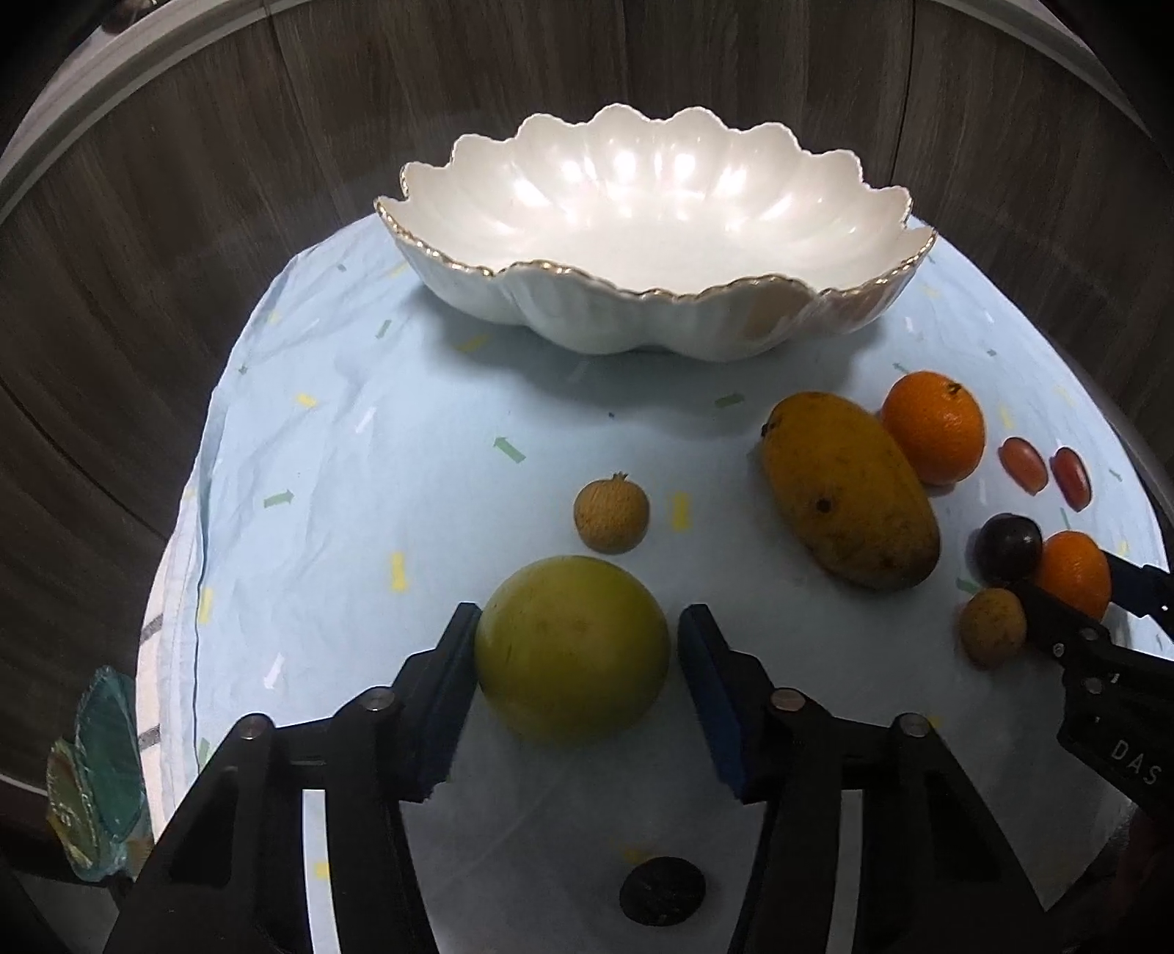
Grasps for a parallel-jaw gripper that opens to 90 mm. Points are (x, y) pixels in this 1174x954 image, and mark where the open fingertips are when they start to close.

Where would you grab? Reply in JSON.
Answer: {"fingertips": [[542, 519], [682, 519]]}

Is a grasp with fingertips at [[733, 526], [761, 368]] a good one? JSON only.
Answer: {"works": false, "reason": "slips"}

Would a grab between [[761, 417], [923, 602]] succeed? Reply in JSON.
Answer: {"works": true}

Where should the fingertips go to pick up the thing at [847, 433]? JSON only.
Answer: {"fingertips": [[760, 418], [916, 610]]}

